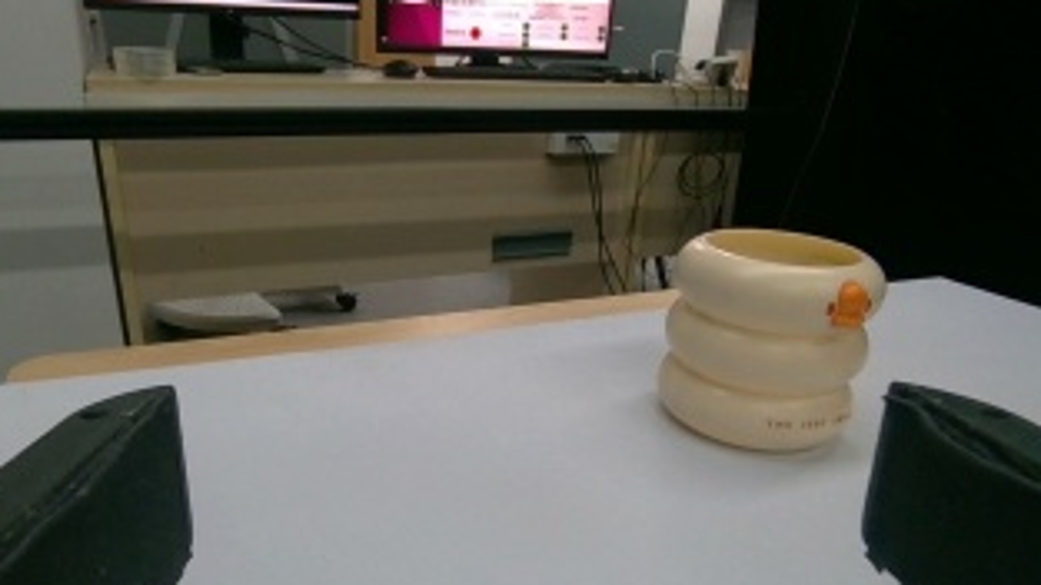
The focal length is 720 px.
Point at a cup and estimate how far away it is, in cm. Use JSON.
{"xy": [776, 307], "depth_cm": 34.3}
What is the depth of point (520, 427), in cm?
39.9
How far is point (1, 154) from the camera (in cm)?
123.5
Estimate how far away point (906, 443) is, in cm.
8.1
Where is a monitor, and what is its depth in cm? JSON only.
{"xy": [483, 14], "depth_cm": 176.1}
